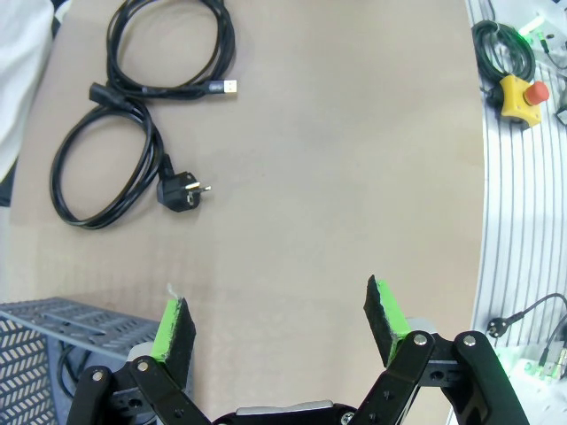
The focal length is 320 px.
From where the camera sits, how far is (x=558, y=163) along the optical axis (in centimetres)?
47.6

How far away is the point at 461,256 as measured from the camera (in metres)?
0.320

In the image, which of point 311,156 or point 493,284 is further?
point 493,284

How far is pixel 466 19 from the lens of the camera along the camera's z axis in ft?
1.122

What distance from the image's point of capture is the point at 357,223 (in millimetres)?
322

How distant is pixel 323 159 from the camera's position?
32.6 centimetres

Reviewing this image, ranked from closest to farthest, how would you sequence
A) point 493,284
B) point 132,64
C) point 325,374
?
1. point 325,374
2. point 132,64
3. point 493,284

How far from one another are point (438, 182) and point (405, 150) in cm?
5.2

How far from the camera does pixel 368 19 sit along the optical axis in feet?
1.112

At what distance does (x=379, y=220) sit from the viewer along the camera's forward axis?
0.322 meters

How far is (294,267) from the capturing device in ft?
1.044

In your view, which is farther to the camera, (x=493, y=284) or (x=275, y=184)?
(x=493, y=284)

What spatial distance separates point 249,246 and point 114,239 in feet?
0.496

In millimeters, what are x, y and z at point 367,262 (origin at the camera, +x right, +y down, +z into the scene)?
(84, 46, 319)

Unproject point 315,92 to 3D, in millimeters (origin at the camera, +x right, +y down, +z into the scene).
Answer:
(33, -135, 331)

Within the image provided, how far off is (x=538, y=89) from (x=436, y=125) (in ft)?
0.903

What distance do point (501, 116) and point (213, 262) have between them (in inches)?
21.19
